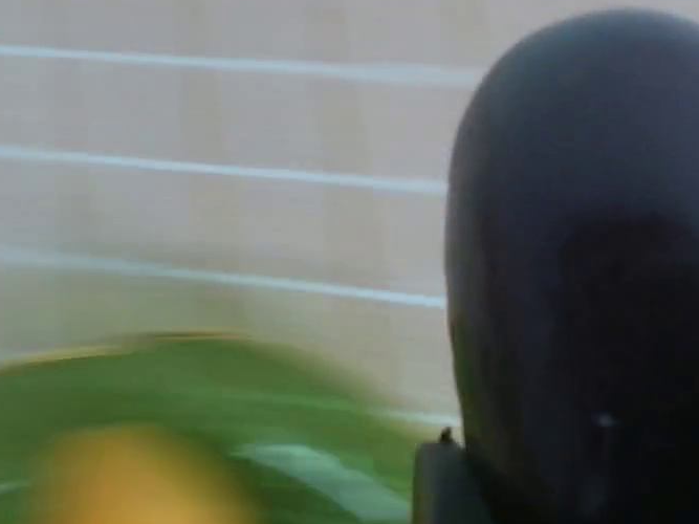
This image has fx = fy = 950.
- camera depth of the point at <412, 95> (centimeters): 36.8
- camera depth of the point at <636, 286> (centimeters): 10.6
- camera depth of the point at <51, 318> (centimeters): 35.3
- camera depth of the point at <603, 474> (centimeters): 9.9
- camera depth of the point at <276, 342> (centimeters): 34.7
- camera depth of the point at <208, 374> (centimeters): 32.8
- distance from camera to the point at <548, 377> (centimeters): 10.4
- distance from the point at <208, 374> to the point at <412, 95> (centimeters): 13.2
